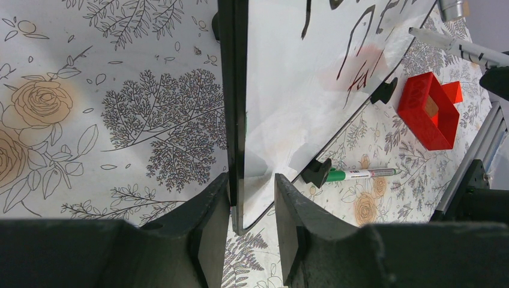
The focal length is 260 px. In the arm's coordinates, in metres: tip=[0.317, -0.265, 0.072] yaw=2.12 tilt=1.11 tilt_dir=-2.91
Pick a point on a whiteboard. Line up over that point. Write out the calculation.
Whiteboard: pixel (328, 46)
Spot straight below the gripper: (251, 179)
Error right in the picture ≈ 0.000 m
Error up in the picture ≈ 0.053 m
Picture right, in the arm's axes = (cos(yaw), sin(yaw)) = (cos(2.12), sin(2.12)) = (-0.522, 0.853)
Picture up, in the arm's axes = (-sin(yaw), cos(yaw)) = (-0.853, -0.522)
Move = error right × picture right + error up × picture up = 0.000 × (-0.522, 0.853) + 0.053 × (-0.853, -0.522) = (-0.045, -0.028) m
New position = tip + move = (0.317, -0.265) + (-0.045, -0.028) = (0.272, -0.293) m
Length of the move = √((-0.045)² + (-0.028)²) = 0.053 m
Already lined up (within 0.02 m)? 0.053 ≥ 0.02, so no
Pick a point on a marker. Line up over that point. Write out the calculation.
Marker: pixel (338, 175)
Spot straight below the gripper: (251, 179)
Error right in the picture ≈ 0.135 m
Error up in the picture ≈ 0.006 m
Picture right, in the arm's axes = (cos(yaw), sin(yaw)) = (cos(2.12), sin(2.12)) = (-0.522, 0.853)
Picture up, in the arm's axes = (-sin(yaw), cos(yaw)) = (-0.853, -0.522)
Move = error right × picture right + error up × picture up = 0.135 × (-0.522, 0.853) + 0.006 × (-0.853, -0.522) = (-0.076, 0.112) m
New position = tip + move = (0.317, -0.265) + (-0.076, 0.112) = (0.241, -0.153) m
Length of the move = √((-0.076)² + 0.112²) = 0.135 m
Already lined up (within 0.02 m)? 0.135 ≥ 0.02, so no
